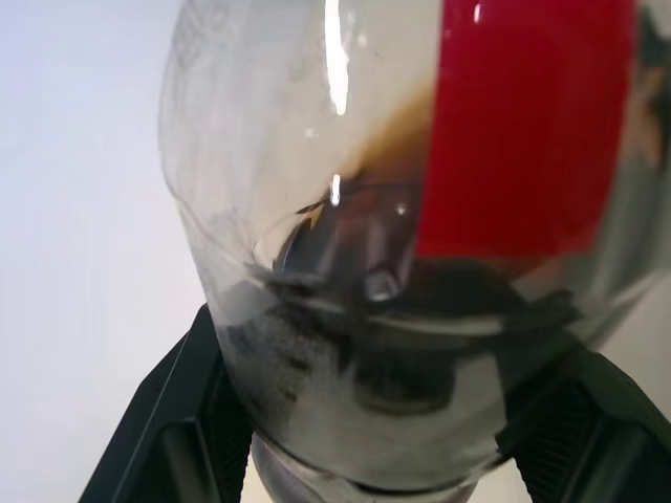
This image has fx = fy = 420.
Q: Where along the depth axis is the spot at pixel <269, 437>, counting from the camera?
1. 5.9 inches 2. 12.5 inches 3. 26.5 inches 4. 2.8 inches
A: 4
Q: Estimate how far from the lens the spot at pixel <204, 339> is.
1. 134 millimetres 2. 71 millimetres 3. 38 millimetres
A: 2
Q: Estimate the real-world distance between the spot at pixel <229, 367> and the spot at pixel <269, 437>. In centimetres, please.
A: 1.4 centimetres
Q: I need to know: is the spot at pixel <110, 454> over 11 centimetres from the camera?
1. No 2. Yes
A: 1
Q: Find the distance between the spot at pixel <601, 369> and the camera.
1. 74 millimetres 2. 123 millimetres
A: 1
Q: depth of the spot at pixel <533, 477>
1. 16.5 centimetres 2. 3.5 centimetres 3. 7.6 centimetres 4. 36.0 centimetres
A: 3
